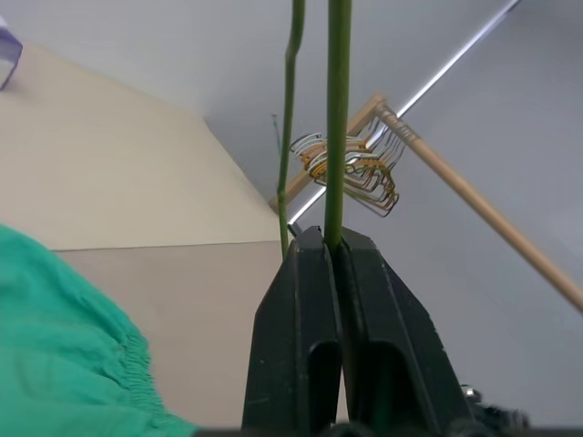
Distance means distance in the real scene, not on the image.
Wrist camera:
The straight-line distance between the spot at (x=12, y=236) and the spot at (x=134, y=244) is 12.0 centimetres.
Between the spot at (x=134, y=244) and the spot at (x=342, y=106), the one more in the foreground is the spot at (x=342, y=106).
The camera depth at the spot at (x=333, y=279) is 7.2 centimetres.
